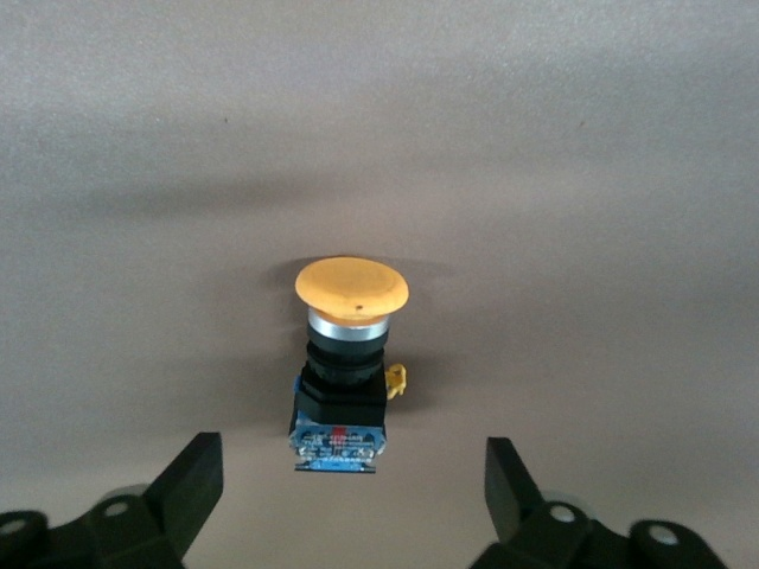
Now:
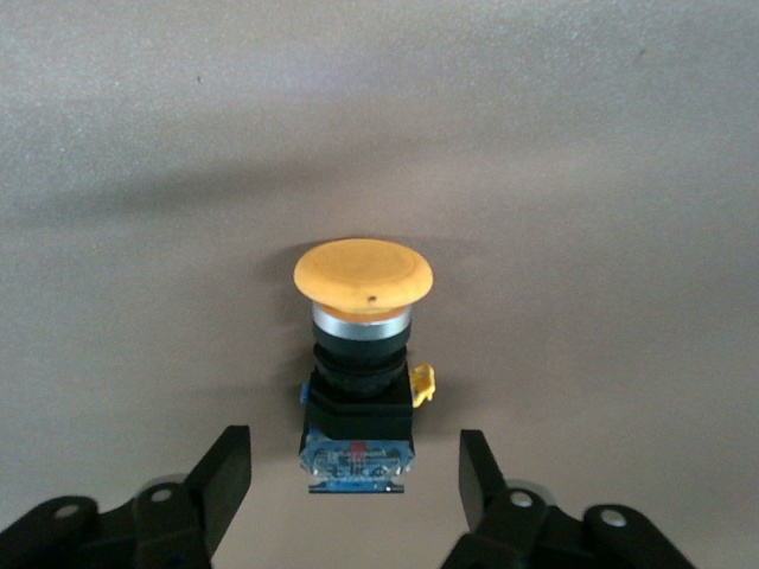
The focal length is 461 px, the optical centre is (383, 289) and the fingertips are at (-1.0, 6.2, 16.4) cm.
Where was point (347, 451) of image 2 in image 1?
[329, 434]
